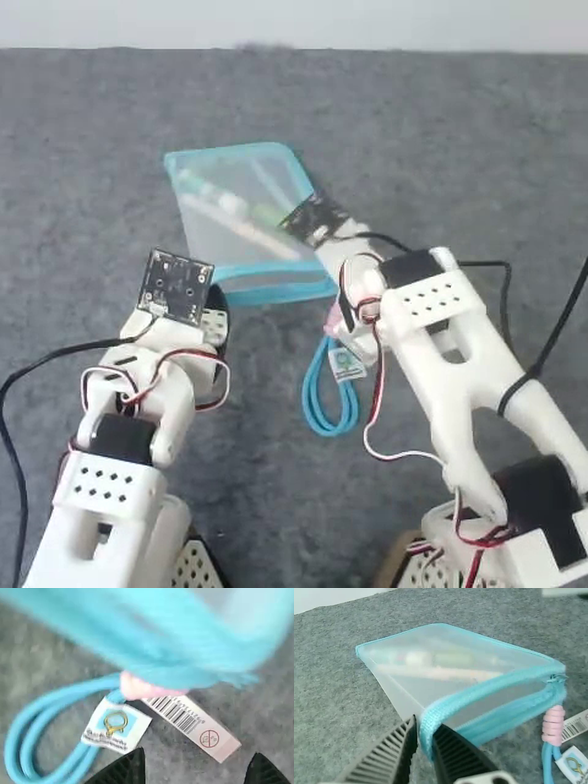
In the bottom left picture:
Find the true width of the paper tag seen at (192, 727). 16 mm
